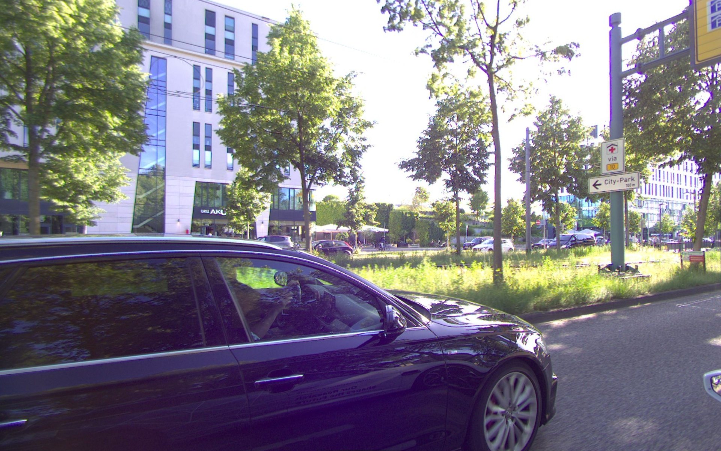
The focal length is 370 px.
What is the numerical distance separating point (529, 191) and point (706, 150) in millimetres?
17106

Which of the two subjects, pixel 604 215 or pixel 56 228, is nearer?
pixel 56 228

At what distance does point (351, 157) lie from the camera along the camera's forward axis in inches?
729

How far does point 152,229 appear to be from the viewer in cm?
3612

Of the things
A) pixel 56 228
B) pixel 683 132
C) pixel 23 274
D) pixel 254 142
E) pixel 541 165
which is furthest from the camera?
pixel 56 228

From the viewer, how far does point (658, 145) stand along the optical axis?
11.2m

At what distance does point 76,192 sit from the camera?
72.8ft

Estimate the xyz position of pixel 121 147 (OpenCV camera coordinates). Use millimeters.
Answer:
(-9140, -2922, 13961)

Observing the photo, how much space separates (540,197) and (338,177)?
17141 millimetres

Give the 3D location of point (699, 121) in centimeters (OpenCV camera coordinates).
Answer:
(949, -291, 1045)

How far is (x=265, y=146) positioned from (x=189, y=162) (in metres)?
22.9

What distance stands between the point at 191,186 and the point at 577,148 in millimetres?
34850

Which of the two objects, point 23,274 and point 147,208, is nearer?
point 23,274

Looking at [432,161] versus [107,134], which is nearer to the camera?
[107,134]

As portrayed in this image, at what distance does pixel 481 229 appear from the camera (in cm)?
6164

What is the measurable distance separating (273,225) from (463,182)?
31824mm

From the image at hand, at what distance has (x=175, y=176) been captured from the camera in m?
37.0

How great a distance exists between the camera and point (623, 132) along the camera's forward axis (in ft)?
41.8

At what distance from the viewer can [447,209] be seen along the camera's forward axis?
123ft

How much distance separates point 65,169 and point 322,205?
38.4 metres

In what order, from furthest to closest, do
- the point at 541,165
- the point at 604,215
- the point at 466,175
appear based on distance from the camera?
the point at 604,215
the point at 541,165
the point at 466,175

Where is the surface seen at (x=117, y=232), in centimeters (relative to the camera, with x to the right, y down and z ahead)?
(-2295, 36, 3453)

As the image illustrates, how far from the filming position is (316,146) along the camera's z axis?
58.7ft
